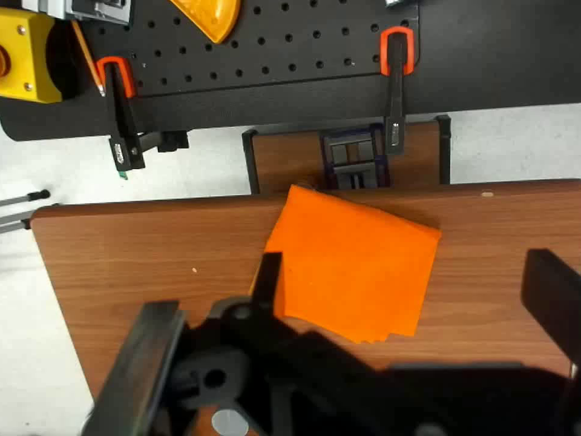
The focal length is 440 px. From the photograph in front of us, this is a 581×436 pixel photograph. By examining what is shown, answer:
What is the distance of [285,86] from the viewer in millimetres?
430

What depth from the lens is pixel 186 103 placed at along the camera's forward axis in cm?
45.8

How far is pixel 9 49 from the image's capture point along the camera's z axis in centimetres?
43.2

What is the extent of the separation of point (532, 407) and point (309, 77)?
38.1 centimetres

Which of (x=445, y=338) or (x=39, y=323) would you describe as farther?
(x=39, y=323)

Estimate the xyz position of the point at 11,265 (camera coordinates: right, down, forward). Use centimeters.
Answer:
(-91.5, 15.7, 155.2)

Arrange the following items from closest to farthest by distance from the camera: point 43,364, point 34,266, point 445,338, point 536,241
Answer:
point 536,241 → point 445,338 → point 34,266 → point 43,364

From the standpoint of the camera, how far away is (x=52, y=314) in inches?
63.20

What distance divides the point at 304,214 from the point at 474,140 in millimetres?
789

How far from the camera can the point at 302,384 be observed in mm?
85

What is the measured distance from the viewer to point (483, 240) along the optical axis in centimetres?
42.9

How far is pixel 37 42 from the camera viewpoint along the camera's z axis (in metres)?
0.432

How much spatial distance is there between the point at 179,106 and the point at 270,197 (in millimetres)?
129

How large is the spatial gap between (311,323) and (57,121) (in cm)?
35.3

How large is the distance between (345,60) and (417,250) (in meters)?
0.194

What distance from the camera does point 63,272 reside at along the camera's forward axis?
551 millimetres

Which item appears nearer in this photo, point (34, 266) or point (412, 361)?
point (412, 361)

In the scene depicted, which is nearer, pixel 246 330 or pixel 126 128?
pixel 246 330

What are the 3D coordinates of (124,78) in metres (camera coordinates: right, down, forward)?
(-0.163, -0.138, 0.457)

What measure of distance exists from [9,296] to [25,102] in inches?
53.47

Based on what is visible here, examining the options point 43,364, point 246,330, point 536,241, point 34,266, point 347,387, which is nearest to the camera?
point 347,387

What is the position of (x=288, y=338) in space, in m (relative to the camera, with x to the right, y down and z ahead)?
(0.000, 0.027, 0.098)

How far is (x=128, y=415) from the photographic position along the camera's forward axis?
0.083 meters
